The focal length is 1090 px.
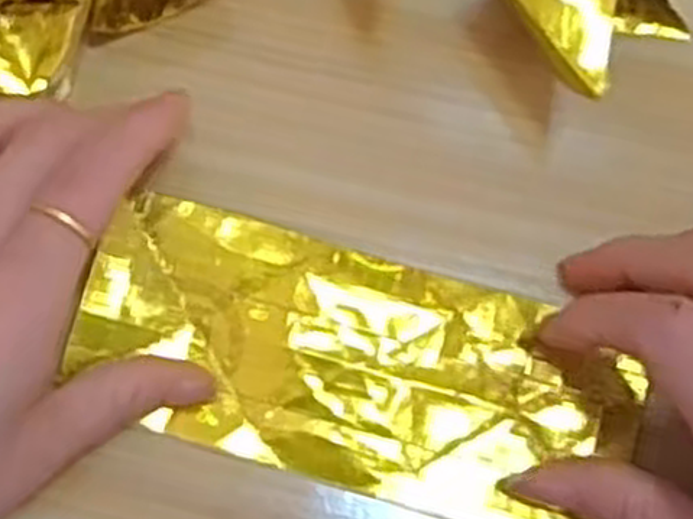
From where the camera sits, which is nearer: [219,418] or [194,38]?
[219,418]

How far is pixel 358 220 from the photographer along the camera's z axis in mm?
325

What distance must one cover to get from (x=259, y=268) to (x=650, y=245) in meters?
0.10

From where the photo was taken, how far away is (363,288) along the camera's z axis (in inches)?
11.94

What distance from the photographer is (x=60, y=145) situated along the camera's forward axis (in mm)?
267

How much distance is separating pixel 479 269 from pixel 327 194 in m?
0.05

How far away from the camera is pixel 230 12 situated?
32.5 centimetres

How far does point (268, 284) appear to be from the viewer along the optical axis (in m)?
0.30

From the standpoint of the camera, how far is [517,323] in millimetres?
307

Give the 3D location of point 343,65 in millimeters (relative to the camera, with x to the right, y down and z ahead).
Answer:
(-1, -58, 328)

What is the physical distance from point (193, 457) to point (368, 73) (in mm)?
125

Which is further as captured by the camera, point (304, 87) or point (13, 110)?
point (304, 87)

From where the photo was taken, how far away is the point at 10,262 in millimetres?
242

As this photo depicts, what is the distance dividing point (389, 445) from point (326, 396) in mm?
21

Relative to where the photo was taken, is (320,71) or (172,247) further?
(320,71)

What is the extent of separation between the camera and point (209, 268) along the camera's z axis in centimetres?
29.8

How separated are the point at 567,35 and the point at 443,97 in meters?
0.04

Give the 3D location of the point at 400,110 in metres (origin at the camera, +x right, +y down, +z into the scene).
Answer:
(0.015, -0.044, 0.329)

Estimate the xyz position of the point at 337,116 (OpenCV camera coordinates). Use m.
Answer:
(-0.003, -0.043, 0.327)

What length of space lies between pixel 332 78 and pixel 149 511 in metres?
0.14

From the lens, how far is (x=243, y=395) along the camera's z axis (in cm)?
29.4
